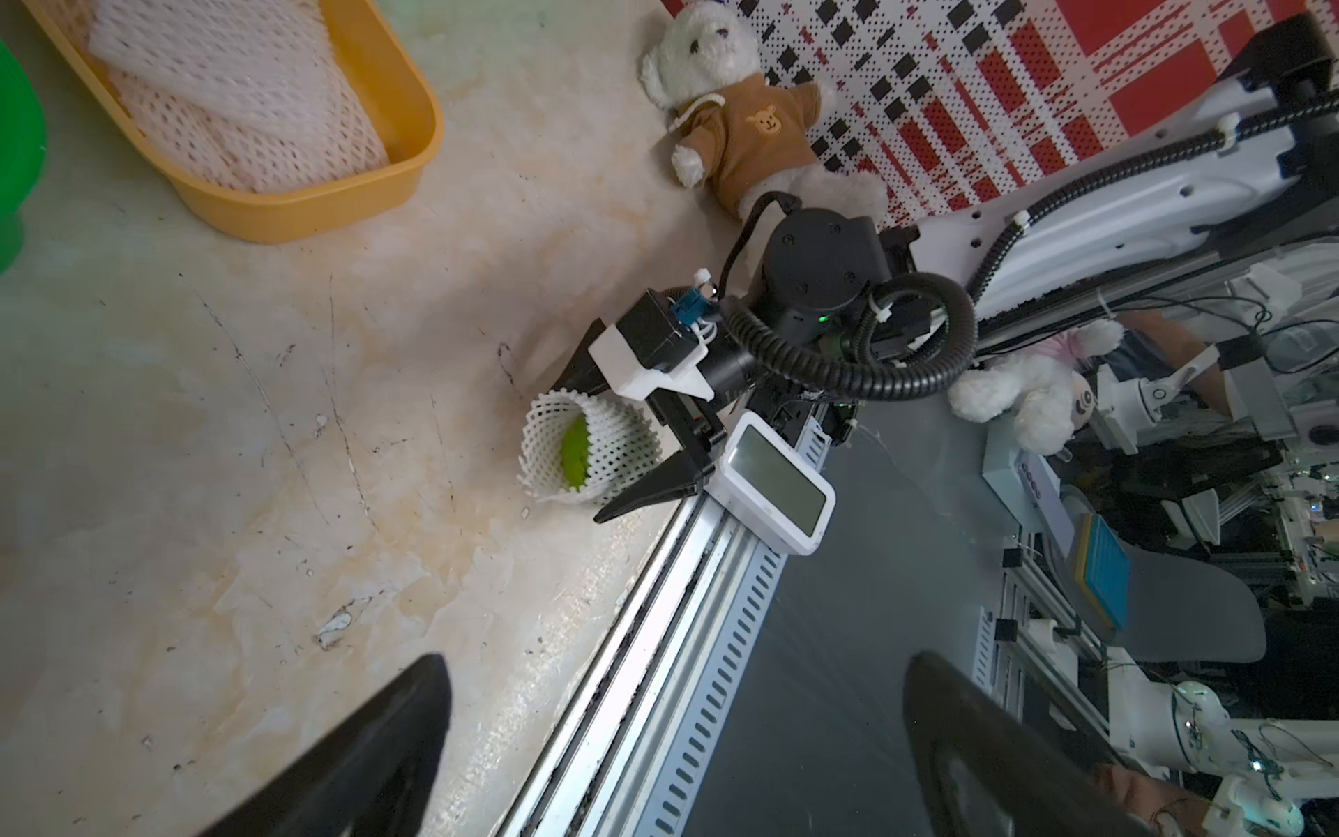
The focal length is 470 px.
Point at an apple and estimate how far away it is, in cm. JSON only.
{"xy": [575, 455], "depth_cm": 32.7}
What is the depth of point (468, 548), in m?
0.332
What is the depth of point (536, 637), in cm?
34.2
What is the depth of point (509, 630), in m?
0.333
